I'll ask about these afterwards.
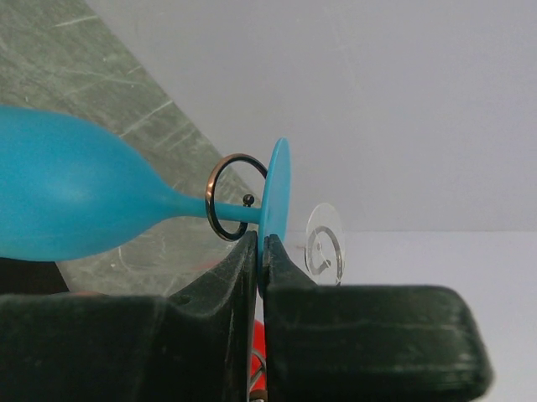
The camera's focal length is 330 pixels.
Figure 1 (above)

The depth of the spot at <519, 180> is 44.8 centimetres.
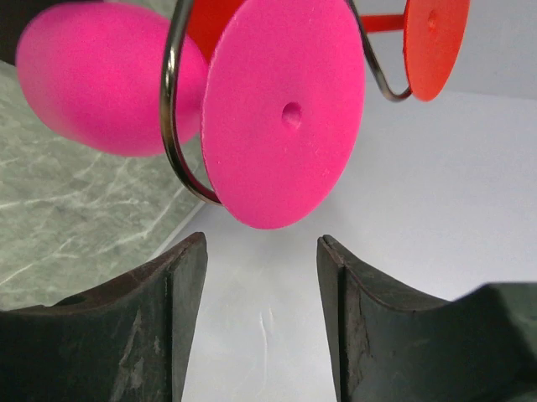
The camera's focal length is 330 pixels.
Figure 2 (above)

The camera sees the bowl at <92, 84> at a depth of 14.2 centimetres.
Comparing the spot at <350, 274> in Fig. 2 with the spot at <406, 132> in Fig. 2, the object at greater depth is the spot at <406, 132> in Fig. 2.
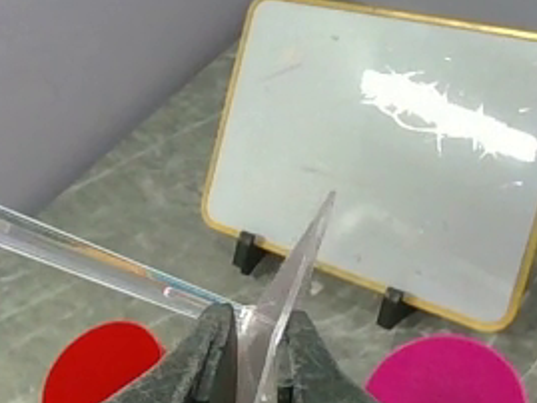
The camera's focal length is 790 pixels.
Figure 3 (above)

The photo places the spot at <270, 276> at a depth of 68.1 centimetres.
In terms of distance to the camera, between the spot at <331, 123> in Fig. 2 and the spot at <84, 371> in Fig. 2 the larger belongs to the spot at <331, 123> in Fig. 2.
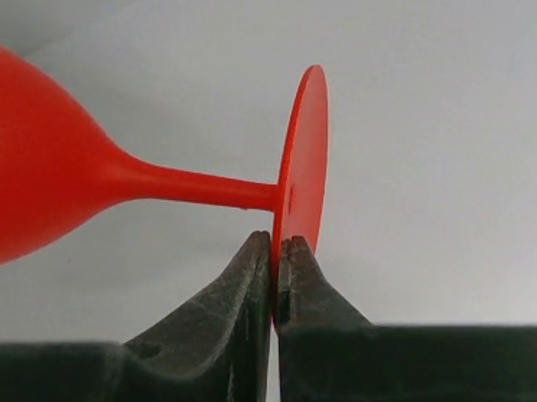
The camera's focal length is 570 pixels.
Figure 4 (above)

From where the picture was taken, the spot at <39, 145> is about 15.8 centimetres away.
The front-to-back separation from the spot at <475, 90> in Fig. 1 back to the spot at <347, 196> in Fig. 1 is 22.9 centimetres.
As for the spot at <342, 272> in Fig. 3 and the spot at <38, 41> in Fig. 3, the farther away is the spot at <38, 41> in Fig. 3.
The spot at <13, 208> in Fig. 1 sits 13.8 centimetres from the camera.
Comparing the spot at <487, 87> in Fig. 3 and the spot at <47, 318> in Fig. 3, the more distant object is the spot at <47, 318> in Fig. 3.
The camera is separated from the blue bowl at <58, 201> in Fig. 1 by 14.1 centimetres.
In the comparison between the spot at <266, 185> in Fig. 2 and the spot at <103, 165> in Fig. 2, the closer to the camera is the spot at <266, 185> in Fig. 2.
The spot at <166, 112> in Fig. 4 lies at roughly 46.0 centimetres from the camera.
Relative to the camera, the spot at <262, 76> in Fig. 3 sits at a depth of 68.2 centimetres.
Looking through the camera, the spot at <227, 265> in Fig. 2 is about 47.7 centimetres away.
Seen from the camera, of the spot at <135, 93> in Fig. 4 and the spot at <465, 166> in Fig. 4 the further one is the spot at <135, 93> in Fig. 4.
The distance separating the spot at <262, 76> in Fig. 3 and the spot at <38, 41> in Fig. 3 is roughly 26.1 centimetres.
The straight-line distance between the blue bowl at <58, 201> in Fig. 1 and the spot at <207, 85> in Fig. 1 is 39.2 centimetres.
